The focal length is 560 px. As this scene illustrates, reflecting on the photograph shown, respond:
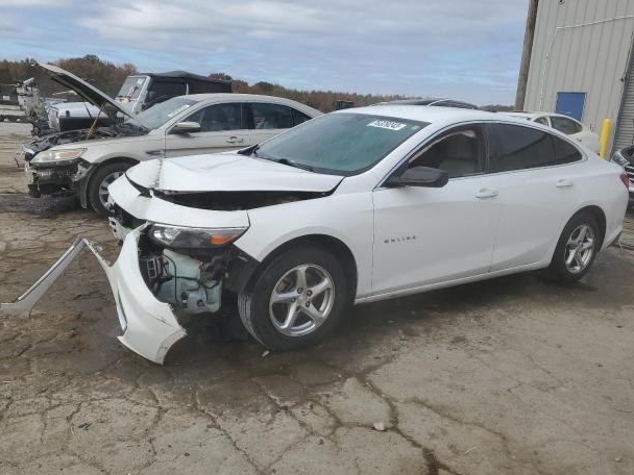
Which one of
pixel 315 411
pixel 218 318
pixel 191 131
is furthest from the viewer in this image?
pixel 191 131

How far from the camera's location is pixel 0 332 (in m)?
3.80

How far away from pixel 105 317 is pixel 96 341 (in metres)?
0.41

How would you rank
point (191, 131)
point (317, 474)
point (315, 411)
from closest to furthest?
point (317, 474)
point (315, 411)
point (191, 131)

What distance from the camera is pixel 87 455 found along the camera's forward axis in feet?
8.59

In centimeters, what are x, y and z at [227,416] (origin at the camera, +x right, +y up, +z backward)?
(-47, -94, -297)

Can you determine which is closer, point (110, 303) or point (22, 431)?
point (22, 431)

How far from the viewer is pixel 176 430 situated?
2.83 metres

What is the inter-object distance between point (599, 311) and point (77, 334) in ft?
13.7

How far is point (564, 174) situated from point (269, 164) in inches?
105

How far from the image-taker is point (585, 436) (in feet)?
9.64

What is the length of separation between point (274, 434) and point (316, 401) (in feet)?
1.29

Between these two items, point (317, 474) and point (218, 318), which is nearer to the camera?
point (317, 474)

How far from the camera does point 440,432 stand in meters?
2.92

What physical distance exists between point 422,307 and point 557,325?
105 cm

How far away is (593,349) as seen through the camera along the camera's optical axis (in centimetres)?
402

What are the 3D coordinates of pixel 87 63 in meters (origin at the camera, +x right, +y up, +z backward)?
(-16.43, 12.49, -40.17)

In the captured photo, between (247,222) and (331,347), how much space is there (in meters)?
1.11

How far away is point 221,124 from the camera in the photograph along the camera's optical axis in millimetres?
7822

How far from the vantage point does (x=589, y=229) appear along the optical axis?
524cm

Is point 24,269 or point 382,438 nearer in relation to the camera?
point 382,438

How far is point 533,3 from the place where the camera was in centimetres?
1547

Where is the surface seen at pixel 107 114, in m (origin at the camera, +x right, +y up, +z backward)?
(-2.78, 1.65, -7.48)
